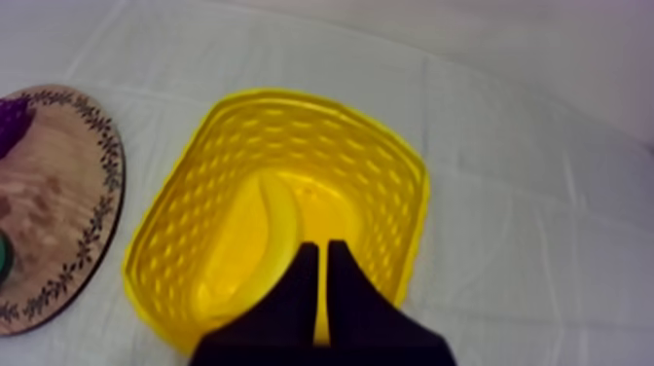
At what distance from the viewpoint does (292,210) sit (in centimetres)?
35.8

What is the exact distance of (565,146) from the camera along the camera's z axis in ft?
1.620

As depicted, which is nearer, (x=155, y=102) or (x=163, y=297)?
(x=163, y=297)

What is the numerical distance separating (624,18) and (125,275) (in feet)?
2.118

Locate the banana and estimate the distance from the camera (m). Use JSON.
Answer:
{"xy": [266, 229], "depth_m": 0.344}

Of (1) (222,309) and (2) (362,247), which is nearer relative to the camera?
(1) (222,309)

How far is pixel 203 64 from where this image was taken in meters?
0.426

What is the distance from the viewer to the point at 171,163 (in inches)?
14.09

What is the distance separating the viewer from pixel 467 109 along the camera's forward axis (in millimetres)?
479

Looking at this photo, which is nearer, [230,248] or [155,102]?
[230,248]

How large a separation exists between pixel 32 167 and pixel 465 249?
0.481 metres

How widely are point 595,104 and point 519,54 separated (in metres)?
0.182

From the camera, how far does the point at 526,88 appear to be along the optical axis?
53.1 cm

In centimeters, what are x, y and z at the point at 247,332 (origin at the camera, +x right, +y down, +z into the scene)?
(-1.8, 3.0, 7.2)

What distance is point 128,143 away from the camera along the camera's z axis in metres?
0.357

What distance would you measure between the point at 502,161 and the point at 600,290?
22.0 centimetres

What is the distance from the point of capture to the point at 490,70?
0.521m

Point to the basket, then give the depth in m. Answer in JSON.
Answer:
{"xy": [175, 225], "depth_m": 0.264}

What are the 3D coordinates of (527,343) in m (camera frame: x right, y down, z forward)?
(0.202, 0.169, 0.341)
